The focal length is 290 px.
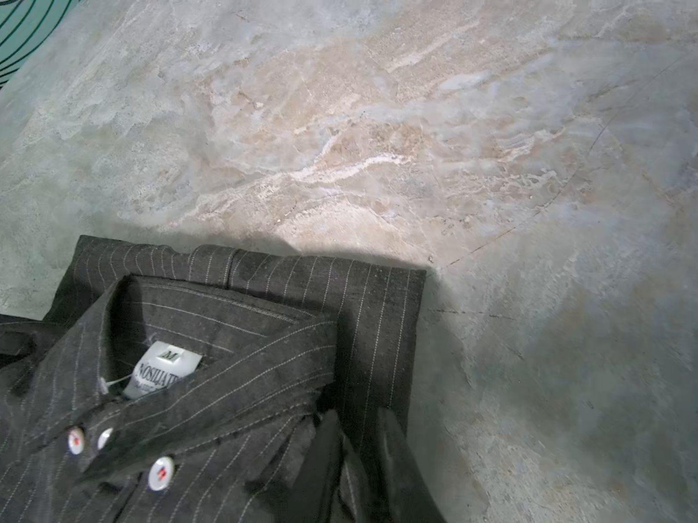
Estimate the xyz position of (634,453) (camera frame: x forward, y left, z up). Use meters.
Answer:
(0.136, -0.134, -0.084)

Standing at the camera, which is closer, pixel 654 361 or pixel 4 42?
pixel 654 361

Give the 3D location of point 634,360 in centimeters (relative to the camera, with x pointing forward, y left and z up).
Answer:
(14.6, -14.4, -4.7)

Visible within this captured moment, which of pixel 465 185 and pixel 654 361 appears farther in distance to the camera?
pixel 465 185

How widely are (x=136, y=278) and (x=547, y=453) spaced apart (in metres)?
0.257

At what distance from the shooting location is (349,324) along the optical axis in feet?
0.529

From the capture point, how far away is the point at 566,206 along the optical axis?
0.174m

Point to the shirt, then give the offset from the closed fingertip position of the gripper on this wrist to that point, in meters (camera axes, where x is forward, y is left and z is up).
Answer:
[197, 407], offset (0.046, 0.072, -0.016)

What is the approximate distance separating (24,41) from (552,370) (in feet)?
2.388

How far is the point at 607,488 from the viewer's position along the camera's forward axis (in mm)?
135

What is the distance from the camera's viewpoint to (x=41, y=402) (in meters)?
0.160

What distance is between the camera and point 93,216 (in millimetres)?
279

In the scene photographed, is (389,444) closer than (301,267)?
Yes

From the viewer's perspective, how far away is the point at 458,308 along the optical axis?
174 mm

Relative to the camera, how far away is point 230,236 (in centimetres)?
23.2

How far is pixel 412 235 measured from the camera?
19.4cm

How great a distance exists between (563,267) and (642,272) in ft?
0.121
